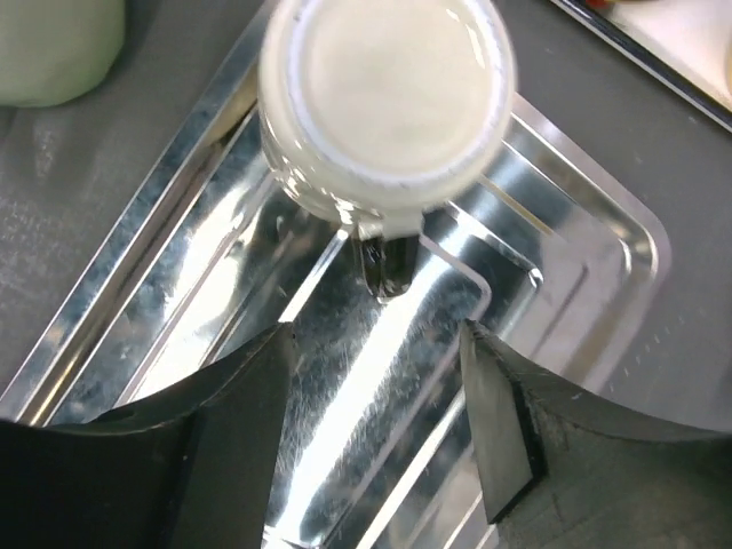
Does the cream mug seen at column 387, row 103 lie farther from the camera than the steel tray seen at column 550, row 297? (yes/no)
no

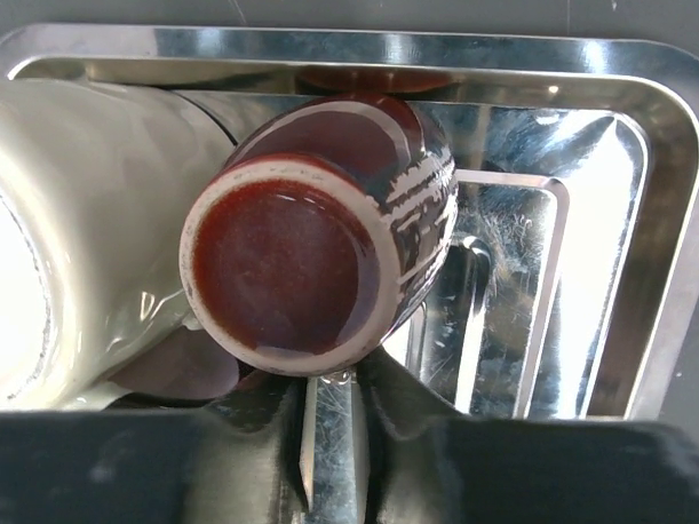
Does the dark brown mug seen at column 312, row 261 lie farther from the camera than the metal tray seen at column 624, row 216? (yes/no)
no

